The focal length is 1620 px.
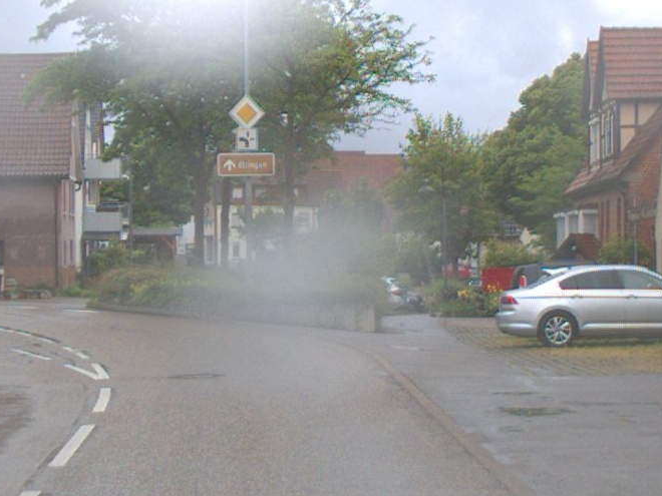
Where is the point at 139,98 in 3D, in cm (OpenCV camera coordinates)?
(-504, -374, 4236)

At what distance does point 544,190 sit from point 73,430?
58101 millimetres

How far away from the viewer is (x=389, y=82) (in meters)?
38.7

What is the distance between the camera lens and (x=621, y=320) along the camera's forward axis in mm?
30080

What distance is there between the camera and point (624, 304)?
1183 inches

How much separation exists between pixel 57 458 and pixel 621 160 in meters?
42.0

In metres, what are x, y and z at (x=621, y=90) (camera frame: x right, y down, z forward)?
(9.54, -4.95, 53.86)

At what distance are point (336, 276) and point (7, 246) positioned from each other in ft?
117

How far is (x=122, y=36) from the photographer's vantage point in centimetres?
4327

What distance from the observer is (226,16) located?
40924 millimetres

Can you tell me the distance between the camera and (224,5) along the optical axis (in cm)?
3940

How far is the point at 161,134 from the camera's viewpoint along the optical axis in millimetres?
45812

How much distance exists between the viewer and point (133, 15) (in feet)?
141

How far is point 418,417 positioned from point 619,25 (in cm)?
4205

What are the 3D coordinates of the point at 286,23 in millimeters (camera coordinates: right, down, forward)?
(-1086, -5131, 38755)

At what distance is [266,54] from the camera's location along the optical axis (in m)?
40.5
